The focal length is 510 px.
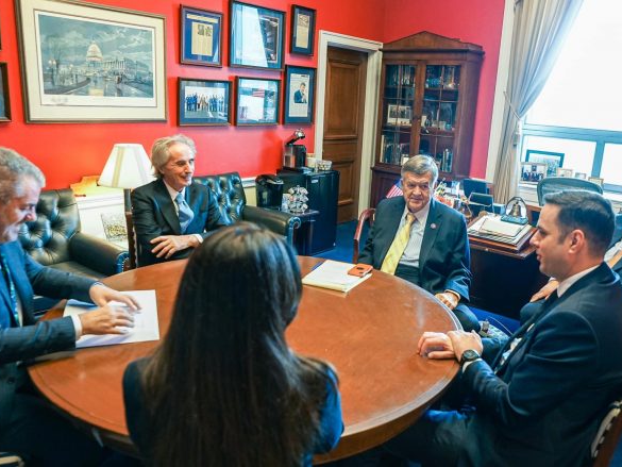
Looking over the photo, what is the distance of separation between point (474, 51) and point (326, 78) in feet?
5.18

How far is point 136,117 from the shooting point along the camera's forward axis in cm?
400

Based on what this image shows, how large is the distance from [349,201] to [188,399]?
571 centimetres

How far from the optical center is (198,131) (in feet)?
14.8

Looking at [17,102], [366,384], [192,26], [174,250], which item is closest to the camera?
[366,384]

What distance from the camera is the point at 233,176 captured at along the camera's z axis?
4541 millimetres

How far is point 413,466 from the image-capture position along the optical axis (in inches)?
87.2

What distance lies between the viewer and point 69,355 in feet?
4.88

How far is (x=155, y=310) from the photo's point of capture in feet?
5.92

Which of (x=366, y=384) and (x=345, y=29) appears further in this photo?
(x=345, y=29)

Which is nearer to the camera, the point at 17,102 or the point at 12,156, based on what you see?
the point at 12,156

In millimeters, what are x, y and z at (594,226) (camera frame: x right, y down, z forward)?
(822, -22, 1514)

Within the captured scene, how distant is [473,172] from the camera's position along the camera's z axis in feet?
19.3

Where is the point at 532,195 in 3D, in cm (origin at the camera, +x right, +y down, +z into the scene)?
(227, -39, 535)

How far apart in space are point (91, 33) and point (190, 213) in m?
1.71

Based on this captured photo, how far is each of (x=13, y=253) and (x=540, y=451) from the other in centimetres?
172

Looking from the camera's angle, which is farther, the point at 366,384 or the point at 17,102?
the point at 17,102

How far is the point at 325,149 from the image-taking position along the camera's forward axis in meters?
6.01

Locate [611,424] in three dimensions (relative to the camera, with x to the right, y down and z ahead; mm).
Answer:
(754, 480, 1312)

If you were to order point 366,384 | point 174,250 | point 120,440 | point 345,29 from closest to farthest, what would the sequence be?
point 120,440, point 366,384, point 174,250, point 345,29

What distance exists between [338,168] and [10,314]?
501cm

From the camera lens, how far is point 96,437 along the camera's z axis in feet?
3.98

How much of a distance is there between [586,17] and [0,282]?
218 inches
